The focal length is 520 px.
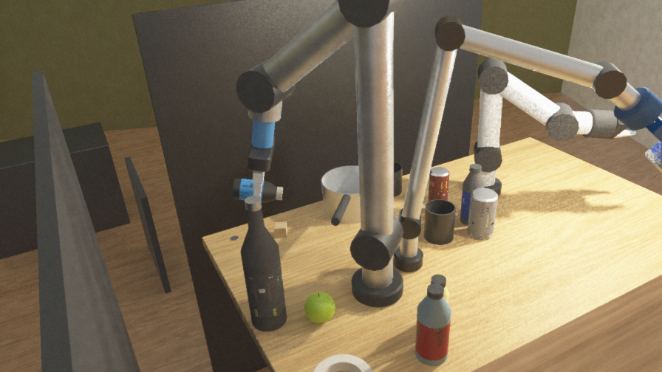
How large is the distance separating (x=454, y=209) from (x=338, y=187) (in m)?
0.38

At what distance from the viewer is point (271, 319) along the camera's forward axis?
1.07m

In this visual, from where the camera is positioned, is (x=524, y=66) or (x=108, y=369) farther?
(x=524, y=66)

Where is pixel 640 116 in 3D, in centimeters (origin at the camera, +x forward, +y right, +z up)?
(96.0, 57.4, 13.0)

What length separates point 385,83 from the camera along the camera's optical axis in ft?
3.00

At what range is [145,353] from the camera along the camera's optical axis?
7.508 ft

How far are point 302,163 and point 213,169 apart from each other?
321mm

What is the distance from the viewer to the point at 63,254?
1.698 feet

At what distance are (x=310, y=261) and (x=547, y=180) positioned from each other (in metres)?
0.80

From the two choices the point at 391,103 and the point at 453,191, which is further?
the point at 453,191

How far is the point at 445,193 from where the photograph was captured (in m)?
1.40

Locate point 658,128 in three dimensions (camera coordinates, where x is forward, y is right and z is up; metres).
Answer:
(0.947, 0.600, 0.105)

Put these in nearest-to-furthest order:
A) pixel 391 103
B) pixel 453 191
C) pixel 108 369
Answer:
1. pixel 108 369
2. pixel 391 103
3. pixel 453 191

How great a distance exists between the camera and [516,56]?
0.96 meters

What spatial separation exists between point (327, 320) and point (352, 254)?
0.488 ft

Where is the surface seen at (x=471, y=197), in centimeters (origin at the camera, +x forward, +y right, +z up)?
(130.0, 35.4, -2.9)

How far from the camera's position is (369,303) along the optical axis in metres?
1.13

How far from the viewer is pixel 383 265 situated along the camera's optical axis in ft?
3.53

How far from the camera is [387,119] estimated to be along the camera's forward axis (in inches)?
37.42

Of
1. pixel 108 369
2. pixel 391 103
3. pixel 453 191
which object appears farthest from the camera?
pixel 453 191

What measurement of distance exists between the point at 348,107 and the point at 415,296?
864 mm

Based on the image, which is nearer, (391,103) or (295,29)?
(391,103)

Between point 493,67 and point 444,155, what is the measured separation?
851 mm
